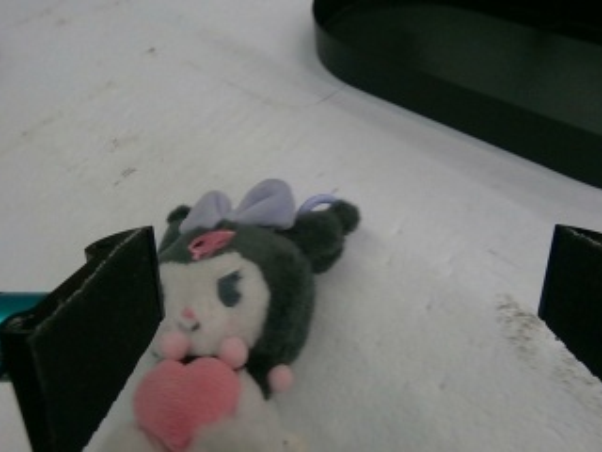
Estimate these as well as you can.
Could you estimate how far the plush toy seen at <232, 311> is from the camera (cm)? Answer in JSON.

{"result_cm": 12.5}

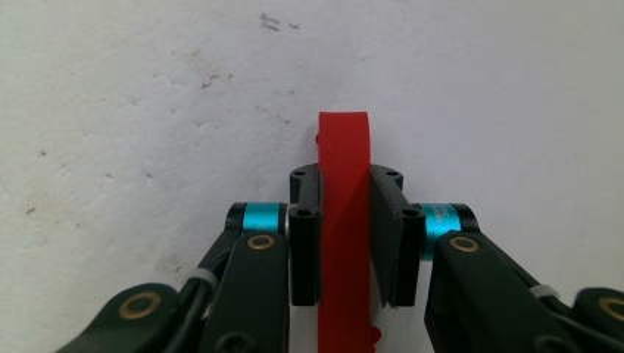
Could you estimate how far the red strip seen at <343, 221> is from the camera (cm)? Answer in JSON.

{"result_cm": 8.8}

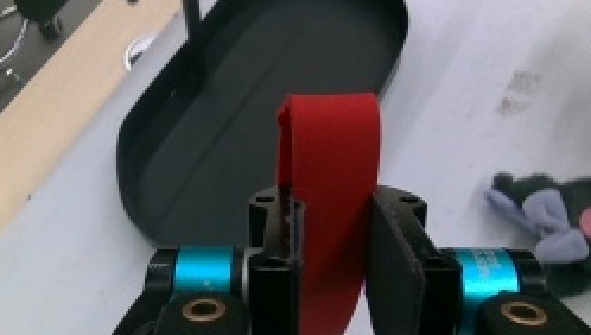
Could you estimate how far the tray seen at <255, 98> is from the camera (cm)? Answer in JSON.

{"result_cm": 42.5}

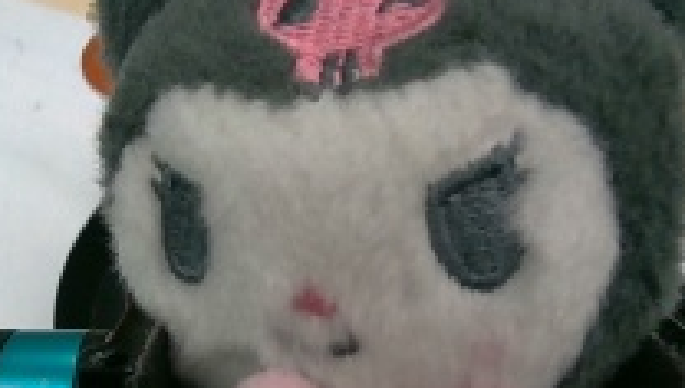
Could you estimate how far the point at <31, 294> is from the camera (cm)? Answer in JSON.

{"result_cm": 34.1}

